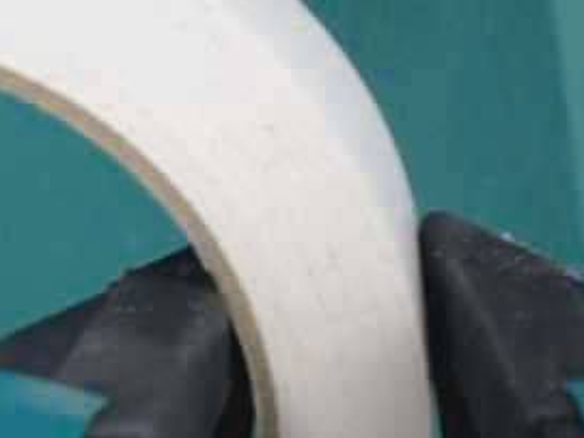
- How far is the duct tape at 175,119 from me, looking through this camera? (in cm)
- 11.9 cm
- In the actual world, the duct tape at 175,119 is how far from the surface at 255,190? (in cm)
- 0.9 cm
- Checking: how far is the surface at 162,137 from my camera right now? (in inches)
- 4.7 in
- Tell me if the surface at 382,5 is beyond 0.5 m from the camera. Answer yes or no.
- no
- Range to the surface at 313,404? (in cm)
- 12.8 cm
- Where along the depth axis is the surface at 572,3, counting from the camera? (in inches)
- 11.1 in
